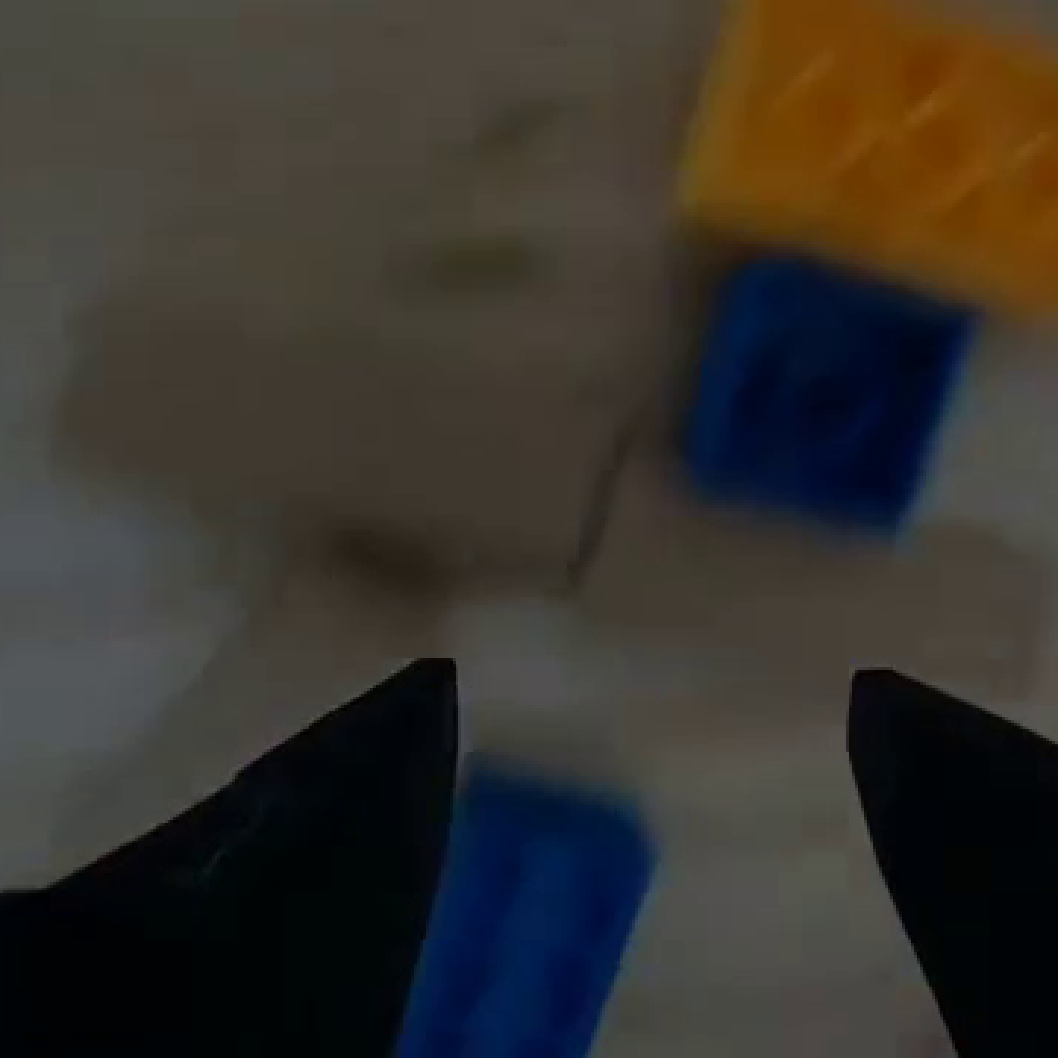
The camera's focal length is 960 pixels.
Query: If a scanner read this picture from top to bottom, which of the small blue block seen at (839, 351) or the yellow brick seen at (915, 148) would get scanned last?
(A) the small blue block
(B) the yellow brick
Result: (A) the small blue block
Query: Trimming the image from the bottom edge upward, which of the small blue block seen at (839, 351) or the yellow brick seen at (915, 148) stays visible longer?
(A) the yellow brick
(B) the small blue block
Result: (A) the yellow brick
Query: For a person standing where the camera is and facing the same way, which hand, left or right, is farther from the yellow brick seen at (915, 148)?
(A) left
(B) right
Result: (A) left
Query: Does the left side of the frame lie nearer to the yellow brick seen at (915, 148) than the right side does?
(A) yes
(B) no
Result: (B) no
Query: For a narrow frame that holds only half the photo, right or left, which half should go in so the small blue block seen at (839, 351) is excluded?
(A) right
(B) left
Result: (B) left
